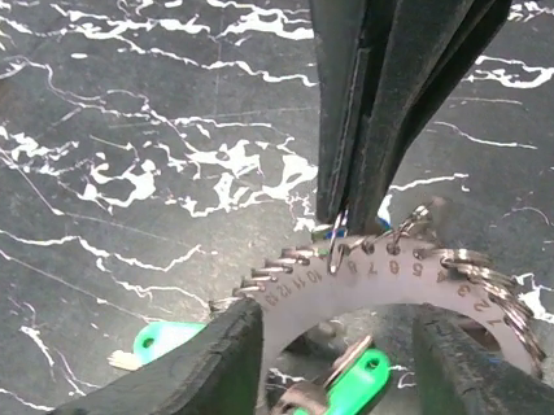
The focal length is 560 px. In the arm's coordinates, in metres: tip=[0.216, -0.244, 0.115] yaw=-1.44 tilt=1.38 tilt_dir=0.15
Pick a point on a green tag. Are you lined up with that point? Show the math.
Green tag: pixel (363, 380)
Where the gripper would land if lowered vertically: (357, 390)
Error right in the picture ≈ 0.003 m
Error up in the picture ≈ 0.004 m
Picture right, in the arm's axes = (cos(yaw), sin(yaw)) = (cos(-1.44), sin(-1.44)) = (0.130, -0.991)
Picture up, in the arm's axes = (-sin(yaw), cos(yaw)) = (0.991, 0.130)
Move = error right × picture right + error up × picture up = 0.003 × (0.130, -0.991) + 0.004 × (0.991, 0.130) = (0.004, -0.002) m
New position = tip + move = (0.216, -0.244) + (0.004, -0.002) = (0.220, -0.246) m
Length of the move = √(0.004² + (-0.002)²) = 0.004 m
Lined up (within 0.02 m)? 0.004 < 0.02, so yes
